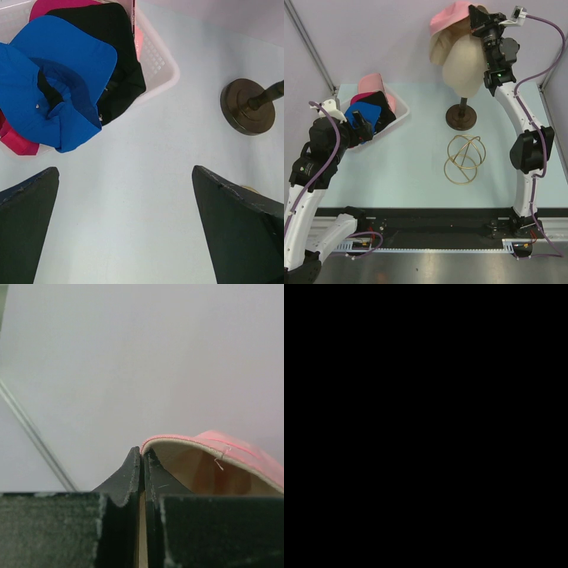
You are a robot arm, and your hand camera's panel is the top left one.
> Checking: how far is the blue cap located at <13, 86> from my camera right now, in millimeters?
290
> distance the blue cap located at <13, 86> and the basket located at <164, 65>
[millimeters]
288
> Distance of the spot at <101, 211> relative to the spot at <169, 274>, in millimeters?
180
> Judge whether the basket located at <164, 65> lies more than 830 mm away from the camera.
No
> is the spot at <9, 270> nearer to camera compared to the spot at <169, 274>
Yes
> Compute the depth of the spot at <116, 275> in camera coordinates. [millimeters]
413
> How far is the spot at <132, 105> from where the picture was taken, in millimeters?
403
